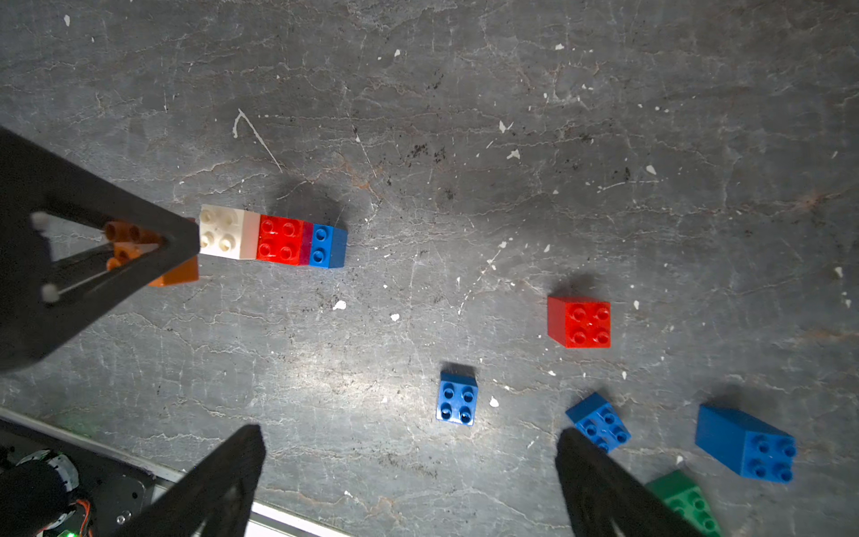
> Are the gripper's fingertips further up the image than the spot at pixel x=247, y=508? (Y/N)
Y
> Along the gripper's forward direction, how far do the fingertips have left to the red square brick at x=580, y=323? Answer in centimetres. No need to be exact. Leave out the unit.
12
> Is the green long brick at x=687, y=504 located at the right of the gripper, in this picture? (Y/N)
Y
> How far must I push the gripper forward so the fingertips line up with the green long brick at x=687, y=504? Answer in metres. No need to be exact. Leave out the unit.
0.07
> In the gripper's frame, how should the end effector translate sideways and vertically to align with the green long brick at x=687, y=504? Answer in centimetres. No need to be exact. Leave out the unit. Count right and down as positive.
[21, 17]
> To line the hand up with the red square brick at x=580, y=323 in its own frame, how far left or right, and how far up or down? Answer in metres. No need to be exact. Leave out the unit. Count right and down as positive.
[0.12, 0.04]
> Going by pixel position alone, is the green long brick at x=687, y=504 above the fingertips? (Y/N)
N
